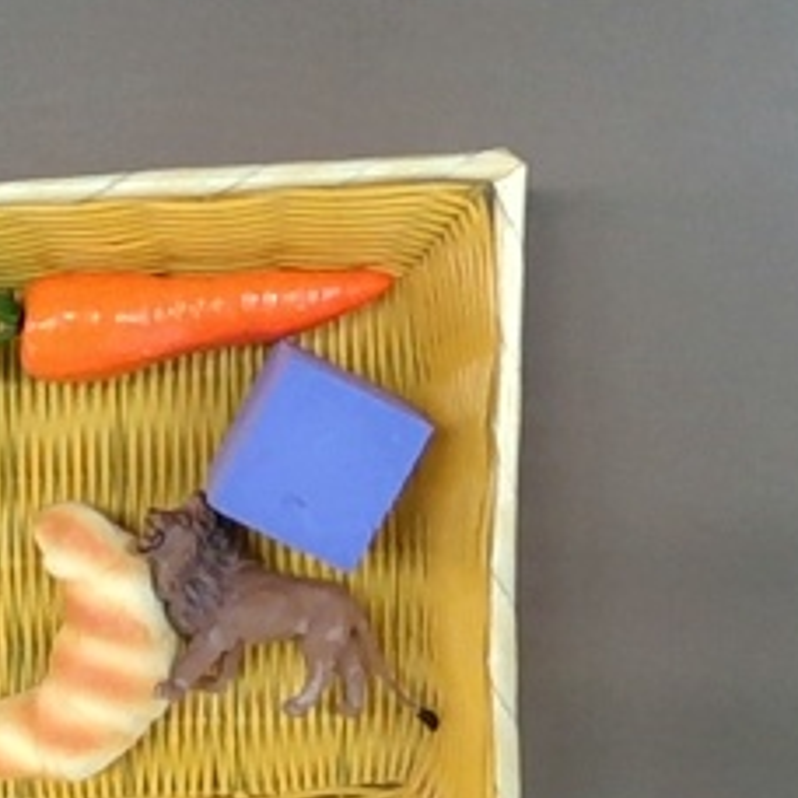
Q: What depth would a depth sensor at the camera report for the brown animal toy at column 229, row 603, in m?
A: roughly 0.522 m
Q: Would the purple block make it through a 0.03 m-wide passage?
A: no
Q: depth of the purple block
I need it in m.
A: roughly 0.482 m
